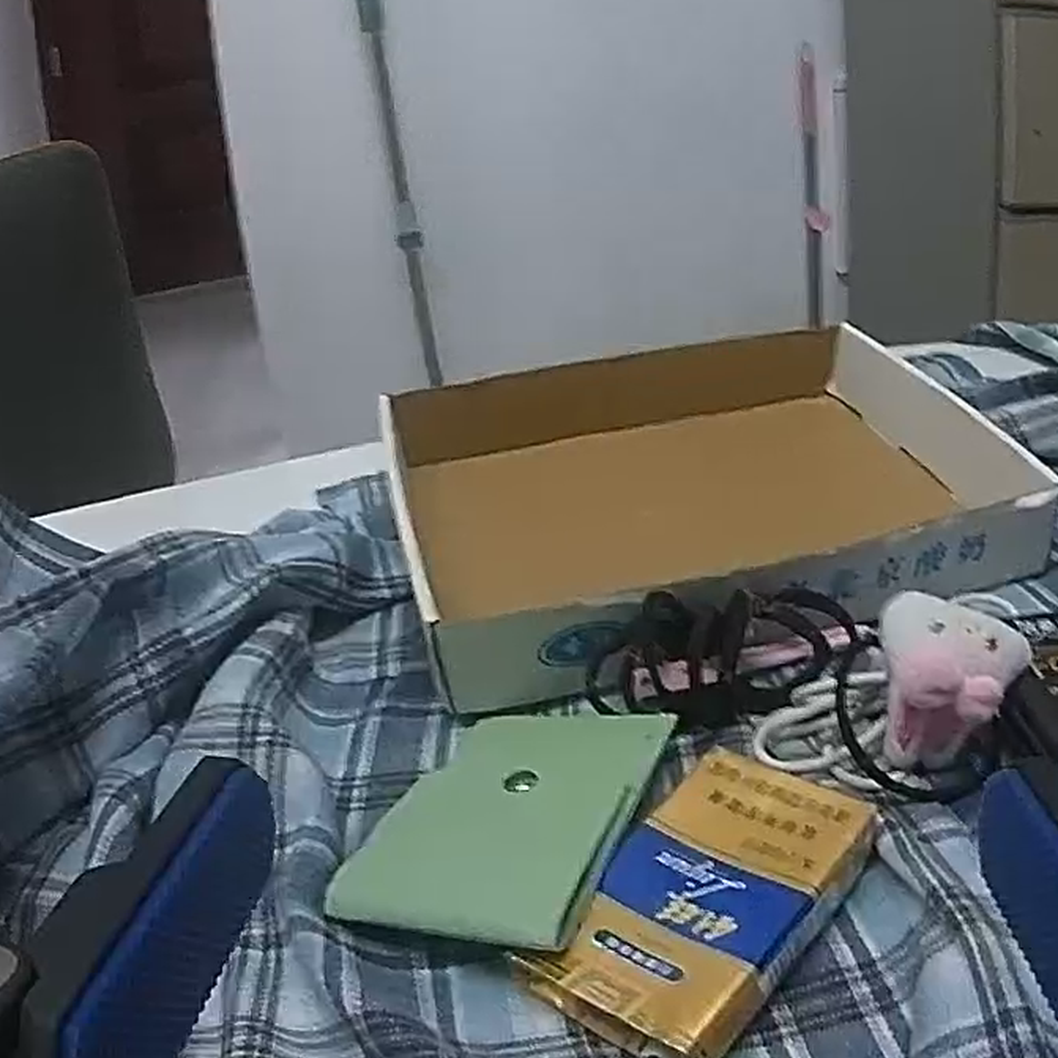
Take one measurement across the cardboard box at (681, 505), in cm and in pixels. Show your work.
Actual size ≈ 25.7 cm
Endpoints: (410, 560), (1012, 440)
Apparent size = sqrt((1012 - 410)^2 + (560 - 440)^2) = 614 px
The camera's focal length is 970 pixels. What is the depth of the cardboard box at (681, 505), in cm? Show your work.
Distance from the camera = focal length * actual size / apparent size = 970 * 25.7 / 614 = 40.6 cm
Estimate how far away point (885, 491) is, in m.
0.43
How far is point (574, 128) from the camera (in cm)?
139.3
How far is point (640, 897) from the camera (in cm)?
22.5
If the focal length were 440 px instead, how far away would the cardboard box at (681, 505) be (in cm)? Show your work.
Distance from the camera = focal length * actual size / apparent size = 440 * 25.7 / 614 = 18.4 cm
